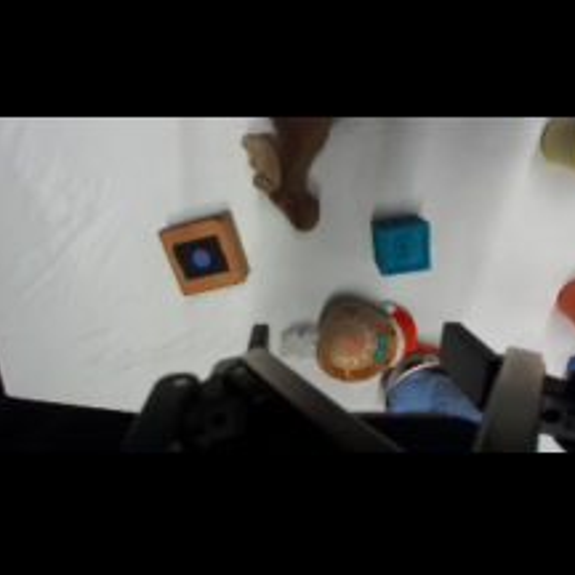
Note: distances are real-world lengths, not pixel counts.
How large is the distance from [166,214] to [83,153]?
0.404 ft

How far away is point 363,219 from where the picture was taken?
0.413 metres

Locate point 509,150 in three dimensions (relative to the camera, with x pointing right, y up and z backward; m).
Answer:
(0.258, 0.160, -0.371)

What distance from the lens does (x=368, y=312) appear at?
409 millimetres

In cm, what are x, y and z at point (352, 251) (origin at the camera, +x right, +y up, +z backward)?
(8.7, 4.8, -42.9)

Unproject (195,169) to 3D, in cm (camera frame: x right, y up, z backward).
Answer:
(-11.6, 15.0, -40.9)

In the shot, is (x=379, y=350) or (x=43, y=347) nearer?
(x=379, y=350)

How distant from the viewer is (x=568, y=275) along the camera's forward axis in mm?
417

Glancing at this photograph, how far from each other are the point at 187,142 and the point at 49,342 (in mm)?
397

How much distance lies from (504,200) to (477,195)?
3.3 cm

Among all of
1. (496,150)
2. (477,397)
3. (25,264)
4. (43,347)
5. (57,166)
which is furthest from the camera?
(43,347)

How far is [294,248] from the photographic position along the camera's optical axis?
43.5cm

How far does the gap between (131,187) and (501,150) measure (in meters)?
0.457

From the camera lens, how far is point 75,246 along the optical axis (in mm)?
461

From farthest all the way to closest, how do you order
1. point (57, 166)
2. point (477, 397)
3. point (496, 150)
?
point (57, 166) → point (496, 150) → point (477, 397)

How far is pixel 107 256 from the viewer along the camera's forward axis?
0.463 m

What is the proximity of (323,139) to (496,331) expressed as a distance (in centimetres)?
35.6

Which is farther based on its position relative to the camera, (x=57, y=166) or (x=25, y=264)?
(x=25, y=264)

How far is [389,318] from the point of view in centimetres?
42.6

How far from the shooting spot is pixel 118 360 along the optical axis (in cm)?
52.9

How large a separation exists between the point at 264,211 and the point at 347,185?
0.110 metres

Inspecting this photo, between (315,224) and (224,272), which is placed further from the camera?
(224,272)

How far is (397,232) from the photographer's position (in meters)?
0.366
